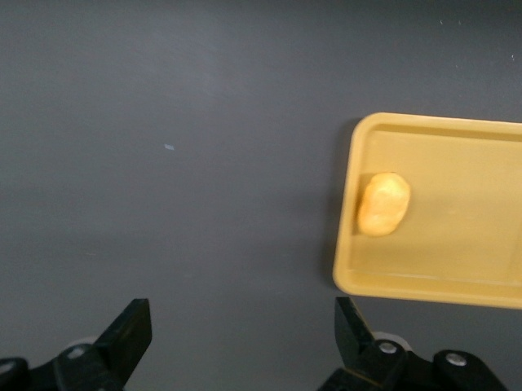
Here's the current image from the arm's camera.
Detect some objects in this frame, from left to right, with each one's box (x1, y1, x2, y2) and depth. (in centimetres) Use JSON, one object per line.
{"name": "yellow tray", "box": [334, 113, 522, 308], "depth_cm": 46.7}
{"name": "yellow potato", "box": [357, 173, 410, 236], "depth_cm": 41.0}

